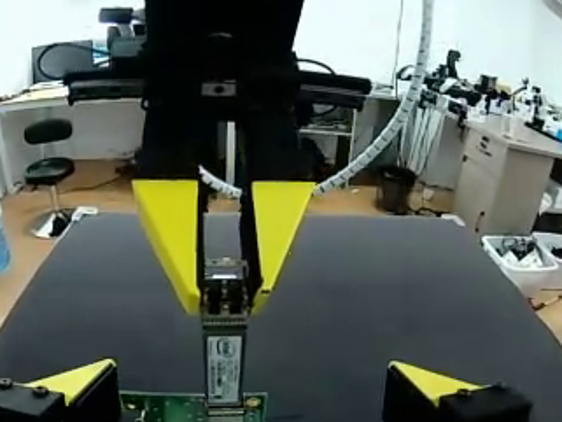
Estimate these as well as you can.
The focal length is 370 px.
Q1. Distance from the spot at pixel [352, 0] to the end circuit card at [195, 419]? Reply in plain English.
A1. They're about 9.9 feet apart.

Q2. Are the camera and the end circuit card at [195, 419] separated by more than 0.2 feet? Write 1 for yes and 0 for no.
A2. 1

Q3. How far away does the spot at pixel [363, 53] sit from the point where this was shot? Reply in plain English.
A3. Roughly 8.9 feet from the viewpoint.

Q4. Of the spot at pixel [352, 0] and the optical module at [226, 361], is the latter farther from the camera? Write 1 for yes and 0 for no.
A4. 0

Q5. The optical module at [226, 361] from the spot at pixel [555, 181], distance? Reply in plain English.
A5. I'd say 8.2 feet.

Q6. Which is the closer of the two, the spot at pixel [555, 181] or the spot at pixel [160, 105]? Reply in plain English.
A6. the spot at pixel [160, 105]

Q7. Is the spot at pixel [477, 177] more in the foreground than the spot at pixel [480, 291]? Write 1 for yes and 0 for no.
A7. 0

